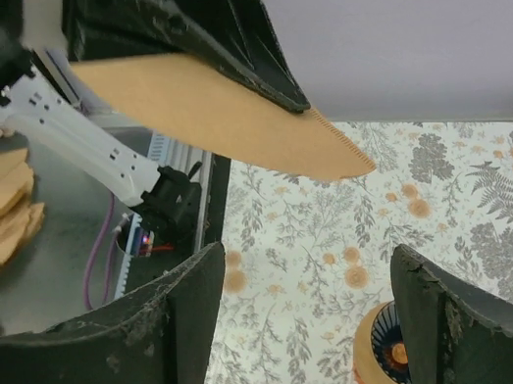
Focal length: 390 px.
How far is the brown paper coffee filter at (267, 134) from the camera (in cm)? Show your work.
True size ≈ 14.2 cm
Endpoints: (98, 61), (362, 175)
Size in pixels = √((362 − 98)² + (175 − 61)²) = 288 px
Distance = focal length × true size ÷ size in pixels = 390 × 14.2 ÷ 288 = 19.2 cm
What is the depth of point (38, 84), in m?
0.45
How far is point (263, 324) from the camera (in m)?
0.60
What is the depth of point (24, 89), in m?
0.44
